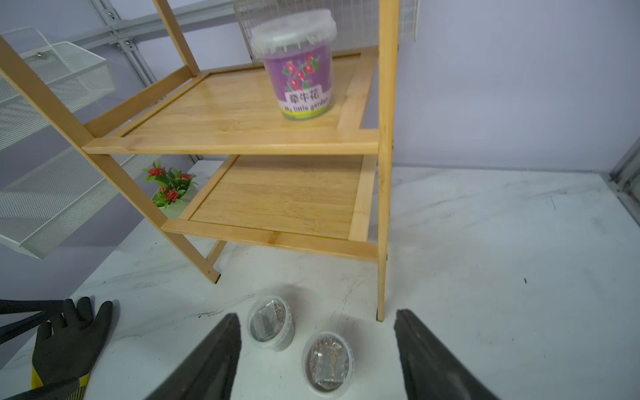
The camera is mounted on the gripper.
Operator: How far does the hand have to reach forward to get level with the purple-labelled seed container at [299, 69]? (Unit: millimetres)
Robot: 138 mm
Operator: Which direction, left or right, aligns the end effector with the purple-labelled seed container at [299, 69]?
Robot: left
